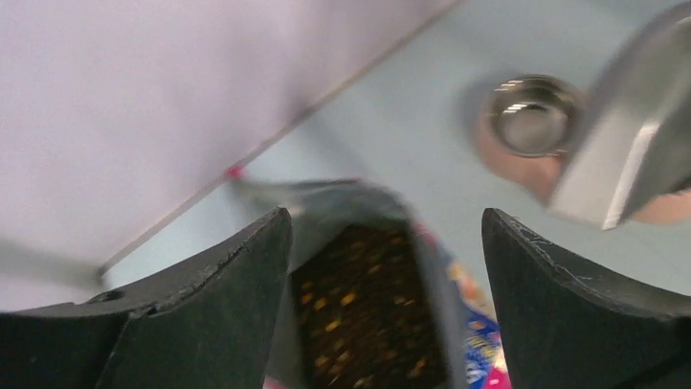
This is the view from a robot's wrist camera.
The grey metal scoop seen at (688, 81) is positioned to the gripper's right.
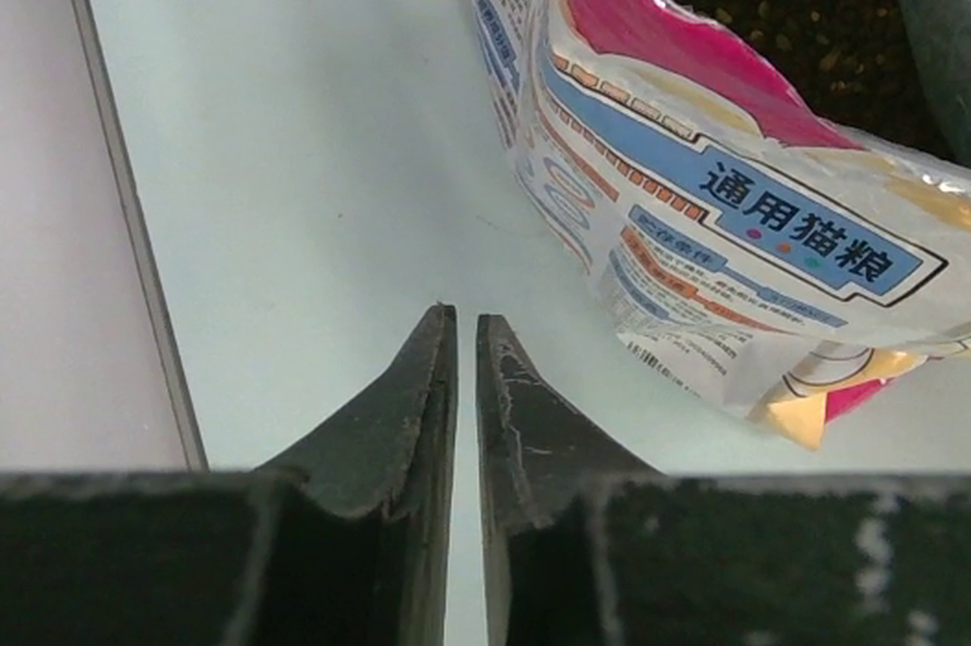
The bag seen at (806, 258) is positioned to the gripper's right.
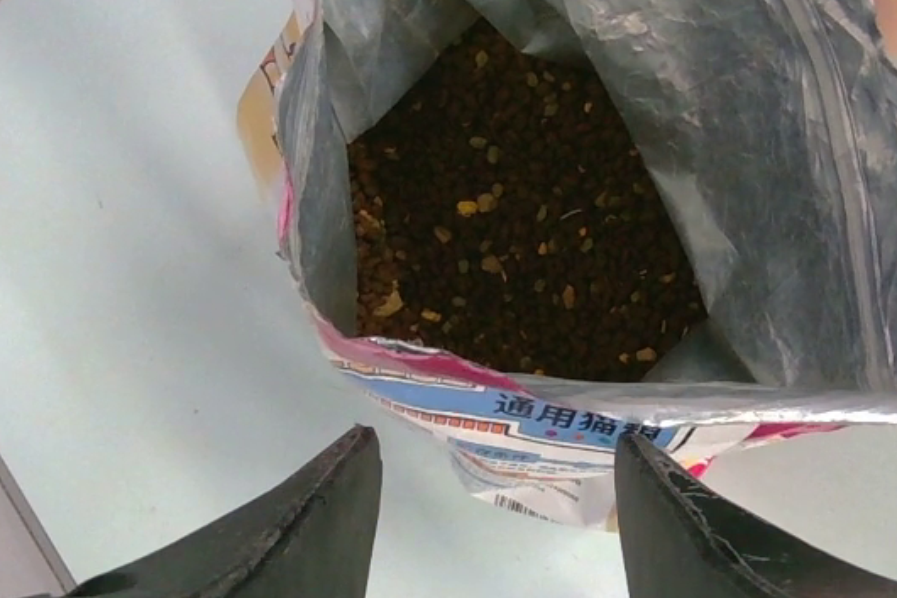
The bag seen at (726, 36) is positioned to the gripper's right.
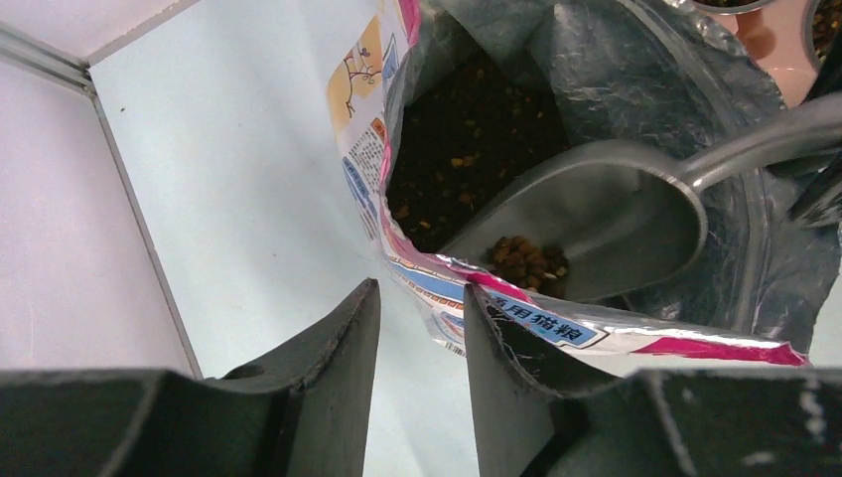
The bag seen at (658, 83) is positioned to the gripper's right.
